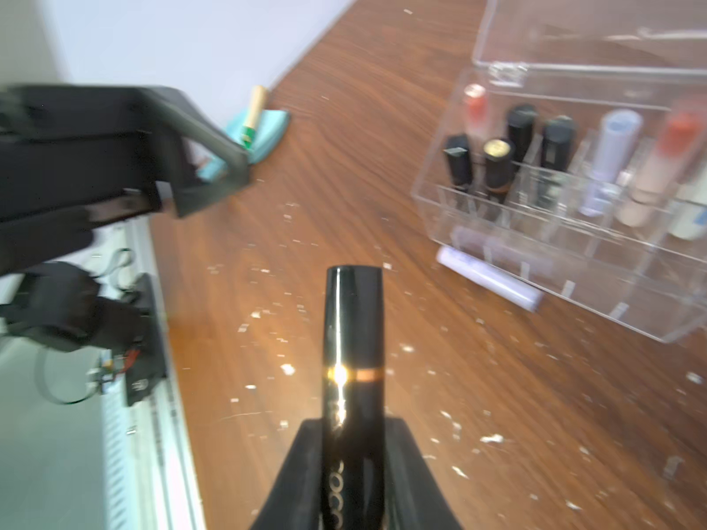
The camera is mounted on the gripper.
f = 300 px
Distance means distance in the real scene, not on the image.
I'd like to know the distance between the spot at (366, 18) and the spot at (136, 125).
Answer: 54.7 cm
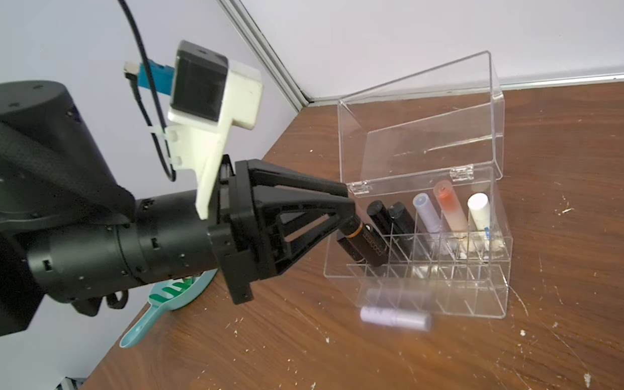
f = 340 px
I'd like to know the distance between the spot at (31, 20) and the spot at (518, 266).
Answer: 77.5 cm
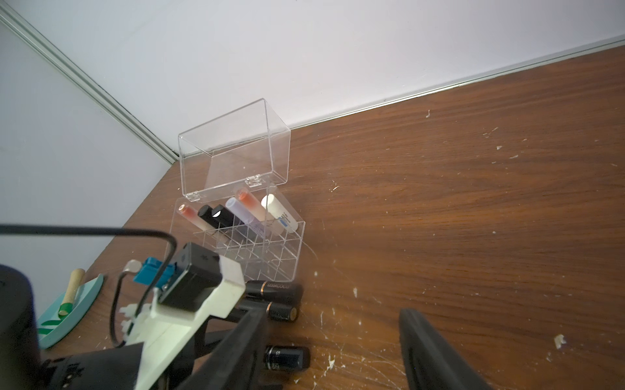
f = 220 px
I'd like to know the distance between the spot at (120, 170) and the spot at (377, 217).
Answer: 79.9 cm
